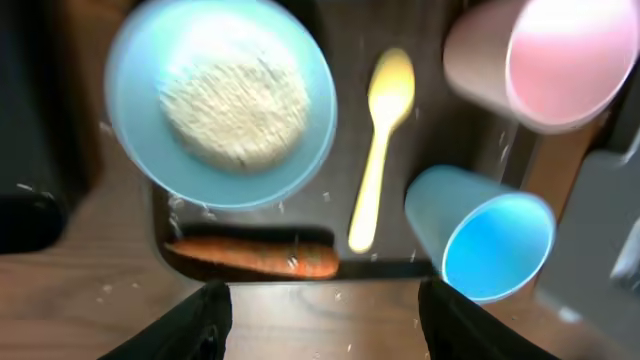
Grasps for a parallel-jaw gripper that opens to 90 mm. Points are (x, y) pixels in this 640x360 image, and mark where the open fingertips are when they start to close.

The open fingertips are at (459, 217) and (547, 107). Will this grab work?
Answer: No

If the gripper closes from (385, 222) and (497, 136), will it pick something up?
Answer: No

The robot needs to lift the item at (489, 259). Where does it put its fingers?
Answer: [[432, 274], [525, 176]]

